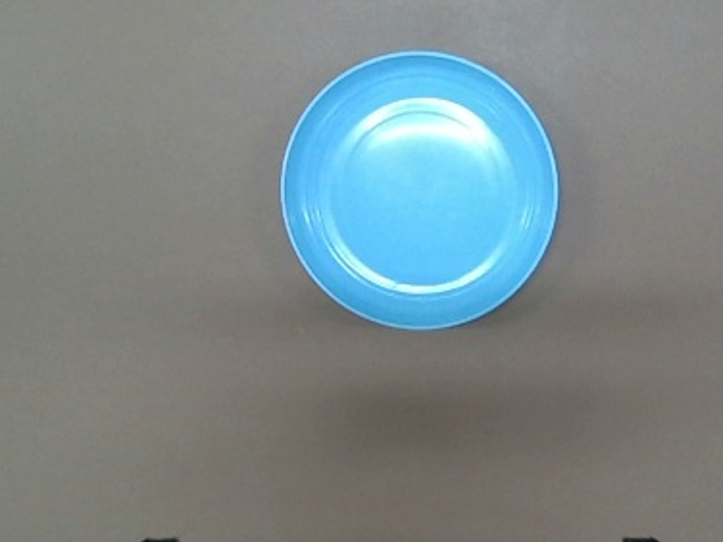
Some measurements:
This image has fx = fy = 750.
I'm wondering whether the blue plate is less wide than 8 centimetres. True or false?
Answer:
False
What depth would a depth sensor at the camera report for the blue plate? In cm, please.
Answer:
About 54 centimetres
